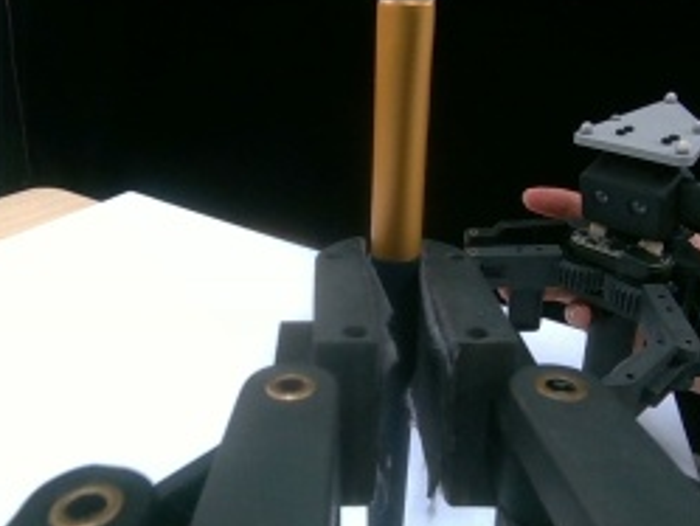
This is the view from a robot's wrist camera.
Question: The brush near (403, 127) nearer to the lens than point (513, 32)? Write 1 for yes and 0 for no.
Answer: 1

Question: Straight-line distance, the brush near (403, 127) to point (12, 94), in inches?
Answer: 57.7 in

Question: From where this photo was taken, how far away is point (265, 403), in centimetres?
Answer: 6.8 cm

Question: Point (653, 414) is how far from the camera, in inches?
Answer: 16.1 in

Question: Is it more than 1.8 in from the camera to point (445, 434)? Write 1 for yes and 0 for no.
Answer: 1

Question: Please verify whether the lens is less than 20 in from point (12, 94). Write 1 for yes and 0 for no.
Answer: 0

